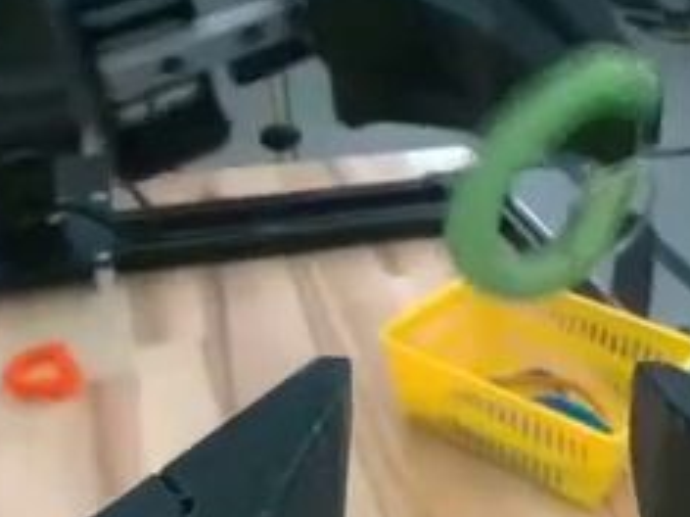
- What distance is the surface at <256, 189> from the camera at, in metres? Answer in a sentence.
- The camera sees the surface at <256, 189> at a depth of 0.832 metres.
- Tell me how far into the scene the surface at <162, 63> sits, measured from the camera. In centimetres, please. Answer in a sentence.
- The distance between the lens and the surface at <162, 63> is 21.9 centimetres.
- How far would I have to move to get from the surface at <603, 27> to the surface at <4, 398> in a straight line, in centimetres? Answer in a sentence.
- A straight line from the surface at <603, 27> to the surface at <4, 398> would be 47.6 centimetres long.
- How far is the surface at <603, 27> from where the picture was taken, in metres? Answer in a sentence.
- The surface at <603, 27> has a depth from the camera of 0.199 metres.
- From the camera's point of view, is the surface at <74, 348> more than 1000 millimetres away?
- No
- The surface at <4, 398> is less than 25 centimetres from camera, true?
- No
